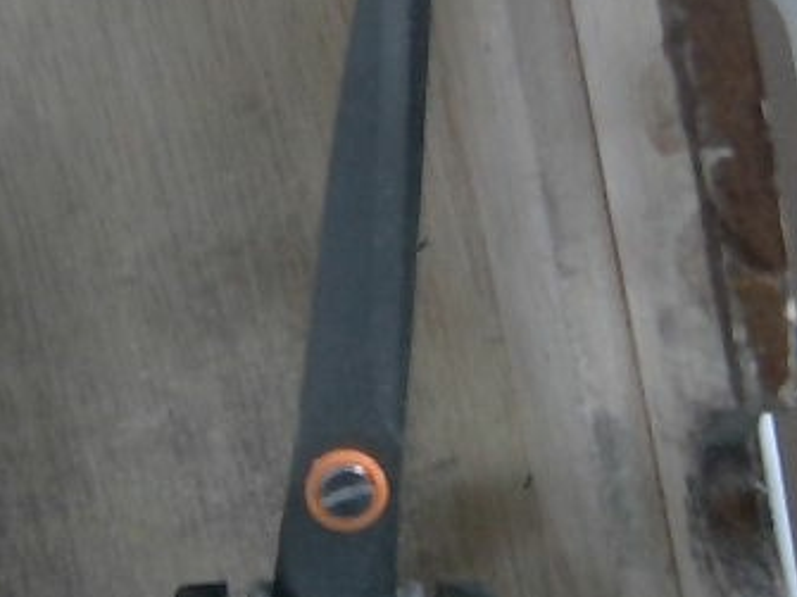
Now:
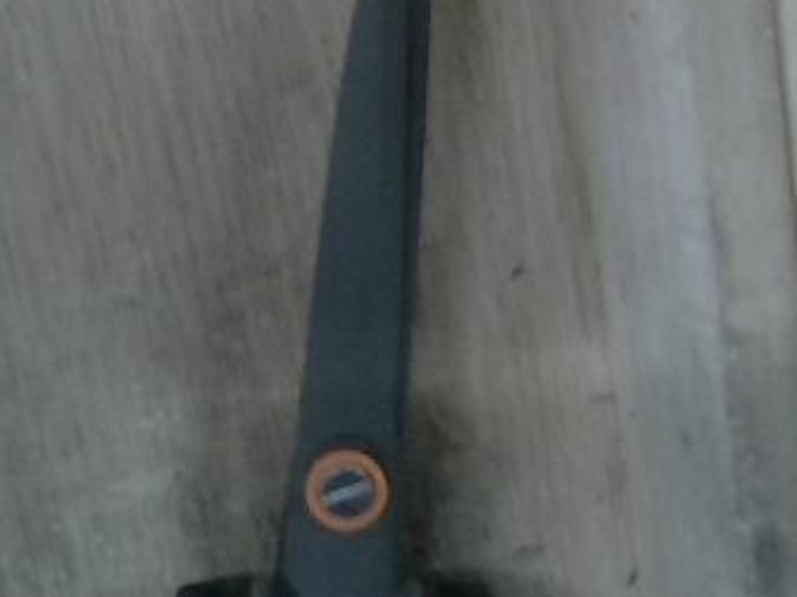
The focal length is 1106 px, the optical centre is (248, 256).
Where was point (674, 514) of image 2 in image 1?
[547, 420]
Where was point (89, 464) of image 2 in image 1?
[100, 408]
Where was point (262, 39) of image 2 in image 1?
[221, 75]
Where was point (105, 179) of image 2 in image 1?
[106, 186]
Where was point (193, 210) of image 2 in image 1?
[174, 207]
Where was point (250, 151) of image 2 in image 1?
[215, 160]
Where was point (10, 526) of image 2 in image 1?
[41, 460]
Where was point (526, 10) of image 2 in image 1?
hidden
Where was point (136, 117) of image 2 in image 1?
[128, 138]
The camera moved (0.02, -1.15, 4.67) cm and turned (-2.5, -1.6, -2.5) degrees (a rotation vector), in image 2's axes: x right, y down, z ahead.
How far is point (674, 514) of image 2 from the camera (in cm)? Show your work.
Match in image 1: (547, 420)
Lens distortion: small
With the camera's turn undone = (547, 420) rotated by (2.5, 1.6, 2.5) degrees = (572, 386)
Disparity in y = 386 − 514 = -128 px
Pixels from centre = 386 − 256 = 130 px
Depth = (focal length × move down − pixels from centre × move ahead) ÷ disparity = (1106 × (-1.15) − 130 × 4.67) ÷ (-128) = (-1271.9 − 607.1) ÷ (-128) = -1879 ÷ (-128) = 14.7 cm
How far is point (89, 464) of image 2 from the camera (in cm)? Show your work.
Match in image 1: (100, 408)
Lens distortion: small
With the camera's turn undone = (100, 408) rotated by (2.5, 1.6, 2.5) degrees = (127, 353)
Disparity in y = 353 − 464 = -111 px
Pixels from centre = 353 − 256 = 97 px
Depth = (focal length × move down − pixels from centre × move ahead) ÷ disparity = (1106 × (-1.15) − 97 × 4.67) ÷ (-111) = (-1271.9 − 452.99) ÷ (-111) = -1724.89 ÷ (-111) = 15.5 cm
